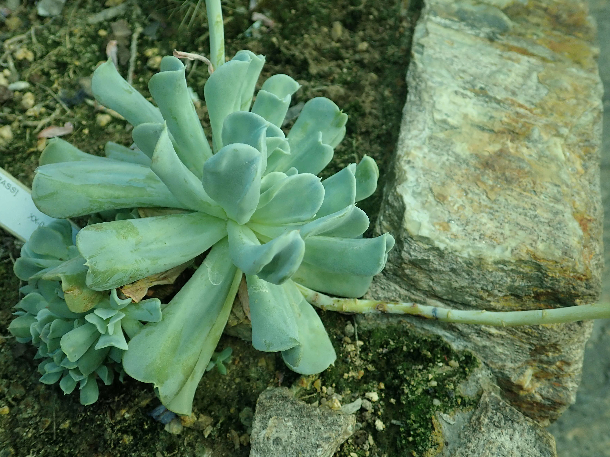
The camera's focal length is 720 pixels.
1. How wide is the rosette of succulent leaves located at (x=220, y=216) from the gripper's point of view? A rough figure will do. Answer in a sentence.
The width of the rosette of succulent leaves located at (x=220, y=216) is 7 inches.
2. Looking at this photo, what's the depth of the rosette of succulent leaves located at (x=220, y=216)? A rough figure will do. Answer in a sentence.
Along the camera's viewing axis, the rosette of succulent leaves located at (x=220, y=216) is 14 inches out.
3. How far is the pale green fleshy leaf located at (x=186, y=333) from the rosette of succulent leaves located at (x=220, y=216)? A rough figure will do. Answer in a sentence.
The direct distance between the pale green fleshy leaf located at (x=186, y=333) and the rosette of succulent leaves located at (x=220, y=216) works out to 2 inches.
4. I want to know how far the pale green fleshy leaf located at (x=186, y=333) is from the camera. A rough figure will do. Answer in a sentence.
Measured from the camera, the pale green fleshy leaf located at (x=186, y=333) is 13 inches away.
